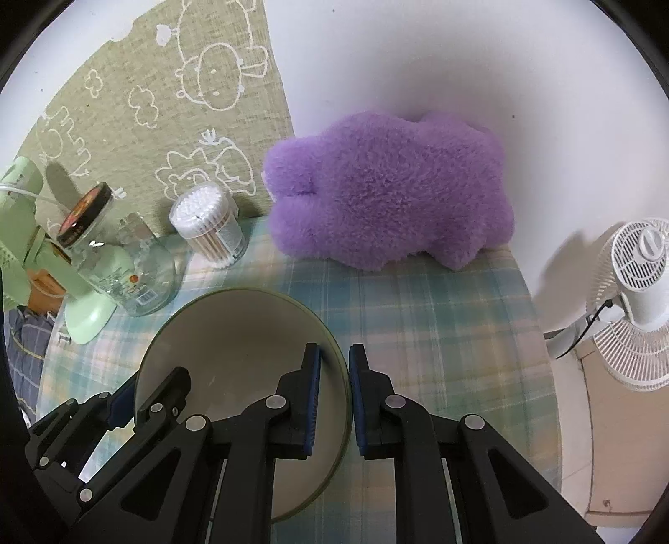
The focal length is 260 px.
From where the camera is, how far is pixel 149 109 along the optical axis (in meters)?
0.16

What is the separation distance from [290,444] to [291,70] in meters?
0.25

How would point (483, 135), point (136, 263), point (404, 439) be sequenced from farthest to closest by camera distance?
point (136, 263) → point (483, 135) → point (404, 439)

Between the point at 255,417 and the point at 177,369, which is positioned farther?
the point at 177,369

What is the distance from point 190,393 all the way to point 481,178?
257 mm

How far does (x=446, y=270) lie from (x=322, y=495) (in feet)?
0.68

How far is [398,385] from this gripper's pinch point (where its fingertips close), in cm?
7.1

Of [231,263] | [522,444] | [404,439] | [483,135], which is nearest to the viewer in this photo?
[404,439]

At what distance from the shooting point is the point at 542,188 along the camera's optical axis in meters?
0.24

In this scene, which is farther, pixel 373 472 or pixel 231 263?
pixel 231 263

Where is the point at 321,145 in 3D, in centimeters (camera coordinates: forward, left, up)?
(18.5, 0.9, 11.3)

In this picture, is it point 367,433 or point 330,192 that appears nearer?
point 367,433

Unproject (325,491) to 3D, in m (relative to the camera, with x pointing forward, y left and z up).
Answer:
(0.135, 0.005, -0.139)

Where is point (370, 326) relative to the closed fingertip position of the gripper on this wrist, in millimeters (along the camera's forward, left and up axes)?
(69, -29, 5)

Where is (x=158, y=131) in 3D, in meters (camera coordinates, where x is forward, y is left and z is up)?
(0.188, 0.182, 0.163)

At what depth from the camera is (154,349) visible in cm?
12.4

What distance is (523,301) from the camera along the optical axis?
186mm

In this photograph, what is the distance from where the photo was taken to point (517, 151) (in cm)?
20.4

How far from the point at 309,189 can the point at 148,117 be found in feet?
0.65

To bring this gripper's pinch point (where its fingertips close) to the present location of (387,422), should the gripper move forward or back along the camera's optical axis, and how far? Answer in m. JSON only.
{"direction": "back", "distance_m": 0.057}

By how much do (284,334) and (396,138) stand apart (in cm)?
15.2

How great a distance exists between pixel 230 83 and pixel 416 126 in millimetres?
165

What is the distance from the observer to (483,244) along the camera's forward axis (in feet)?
0.64

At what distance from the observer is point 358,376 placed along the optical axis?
0.303 feet

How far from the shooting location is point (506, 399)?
14.8 cm

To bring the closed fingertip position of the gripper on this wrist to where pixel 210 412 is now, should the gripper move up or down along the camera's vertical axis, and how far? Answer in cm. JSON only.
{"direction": "down", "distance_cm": 4.6}

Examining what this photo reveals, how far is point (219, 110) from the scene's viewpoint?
184mm
